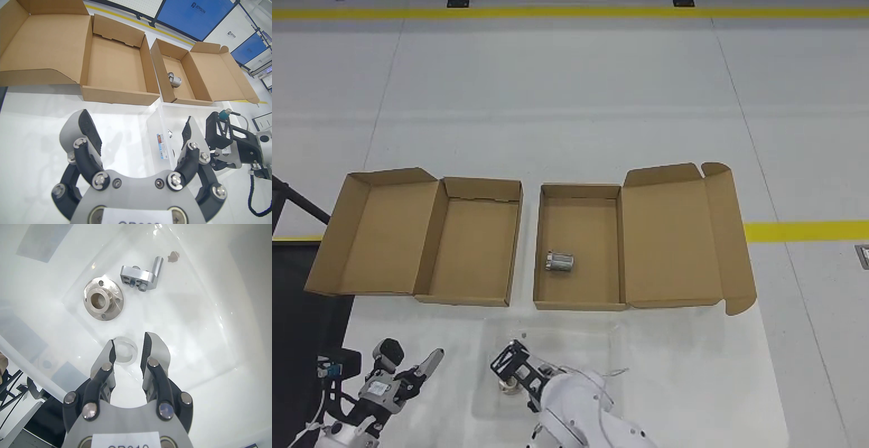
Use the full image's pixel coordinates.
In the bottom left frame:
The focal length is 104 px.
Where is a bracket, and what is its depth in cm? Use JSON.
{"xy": [138, 278], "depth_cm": 11.0}
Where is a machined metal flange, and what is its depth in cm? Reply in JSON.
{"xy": [103, 301], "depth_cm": 14.0}
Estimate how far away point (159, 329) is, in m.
0.16
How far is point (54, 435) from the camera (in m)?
0.41
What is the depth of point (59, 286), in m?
0.15
